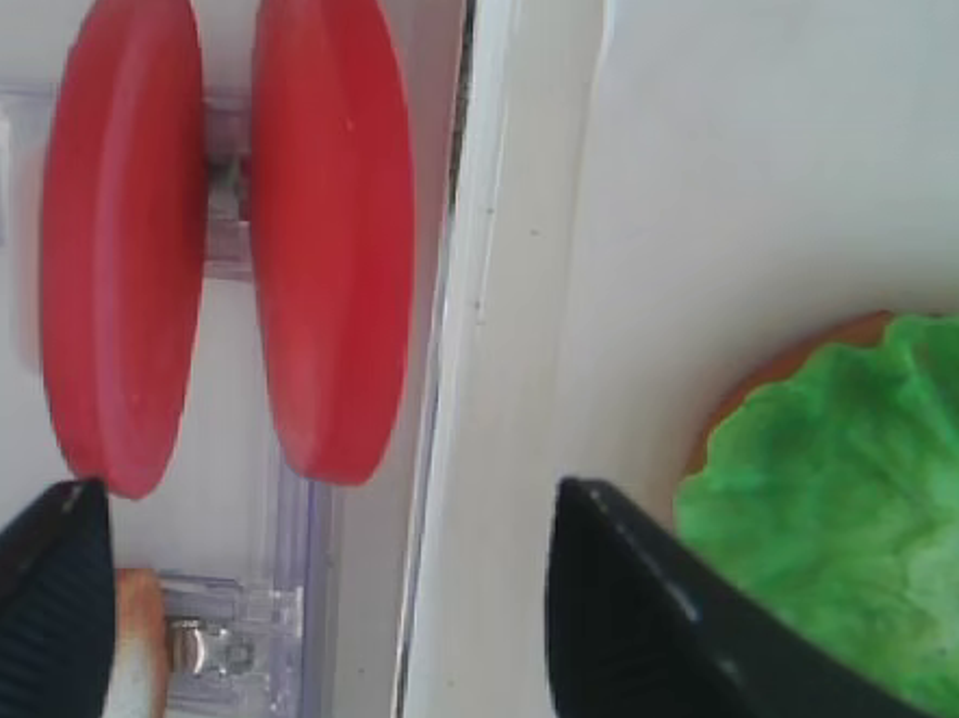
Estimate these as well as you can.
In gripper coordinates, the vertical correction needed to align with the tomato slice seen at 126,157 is 3.6cm up.
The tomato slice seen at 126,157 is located 5.1cm from the end effector's fingertips.
